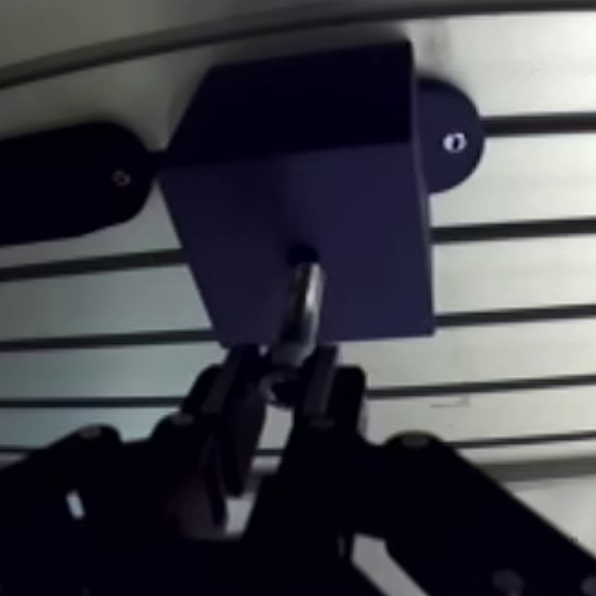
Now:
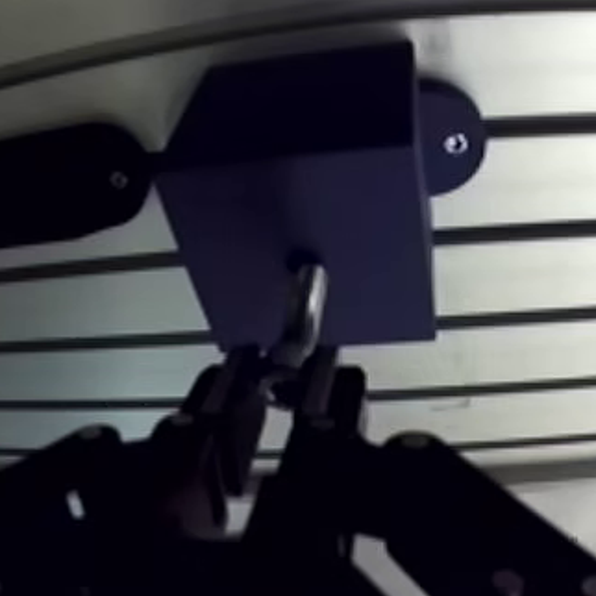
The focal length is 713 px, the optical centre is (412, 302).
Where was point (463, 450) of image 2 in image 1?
[461, 449]
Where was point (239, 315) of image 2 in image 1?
[240, 313]
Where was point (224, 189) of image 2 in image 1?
[226, 187]
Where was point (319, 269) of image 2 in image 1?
[315, 267]
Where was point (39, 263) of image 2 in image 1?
[42, 261]
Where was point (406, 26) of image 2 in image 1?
[405, 26]
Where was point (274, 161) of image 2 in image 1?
[275, 159]
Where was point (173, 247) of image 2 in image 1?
[176, 244]
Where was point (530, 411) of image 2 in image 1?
[529, 409]
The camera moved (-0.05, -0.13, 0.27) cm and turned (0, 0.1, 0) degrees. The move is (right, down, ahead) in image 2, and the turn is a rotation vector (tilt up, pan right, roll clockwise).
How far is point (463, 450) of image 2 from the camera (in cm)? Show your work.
In image 1: (461, 449)
Lens distortion: small
Corrected for the turn = (461, 449) rotated by (0, -0.1, 0) degrees = (460, 449)
Disparity in x = 460 - 463 = -3 px, too small to triangulate
Depth by eye ~ 40.0 cm
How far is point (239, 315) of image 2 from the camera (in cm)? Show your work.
In image 1: (240, 313)
Lens distortion: small
Corrected for the turn = (240, 313) rotated by (0, -0.1, 0) degrees = (239, 313)
Disparity in y = 313 - 315 = -2 px, too small to triangulate
Depth by eye ~ 22.4 cm
